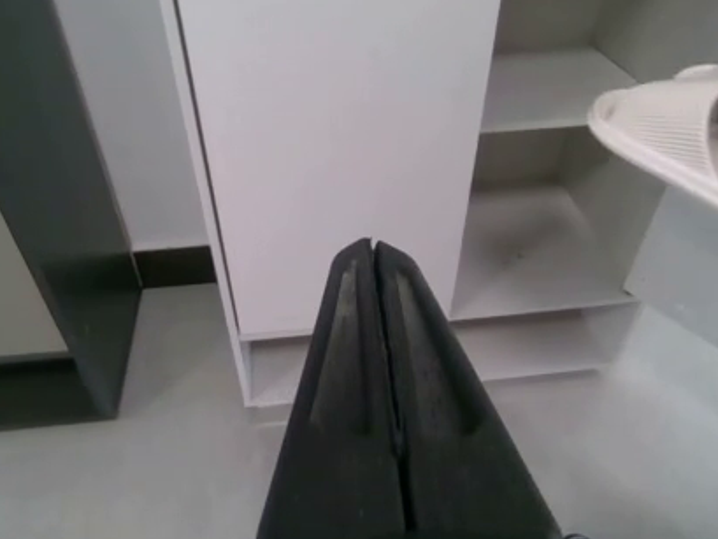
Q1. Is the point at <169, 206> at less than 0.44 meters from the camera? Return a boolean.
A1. False

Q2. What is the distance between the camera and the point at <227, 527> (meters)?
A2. 0.667 meters.

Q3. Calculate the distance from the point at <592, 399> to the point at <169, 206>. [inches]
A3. 26.2 inches.

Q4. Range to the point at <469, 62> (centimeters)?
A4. 51.3 centimeters.

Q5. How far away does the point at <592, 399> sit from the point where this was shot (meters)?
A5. 0.808 meters.

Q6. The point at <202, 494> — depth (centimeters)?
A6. 69.6 centimeters.

